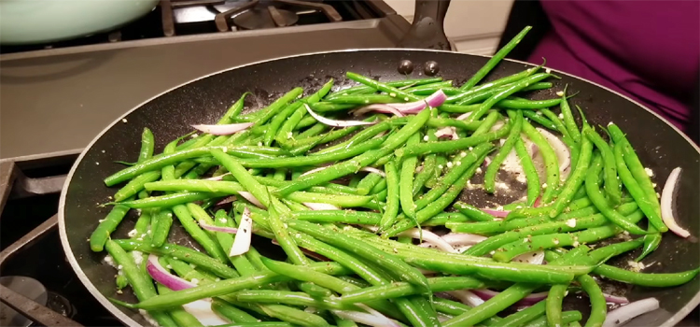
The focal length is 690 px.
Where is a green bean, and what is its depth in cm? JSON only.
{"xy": [225, 288], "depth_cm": 31.0}
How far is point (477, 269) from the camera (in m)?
0.312
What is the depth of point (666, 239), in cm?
35.1
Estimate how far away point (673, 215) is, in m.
0.361
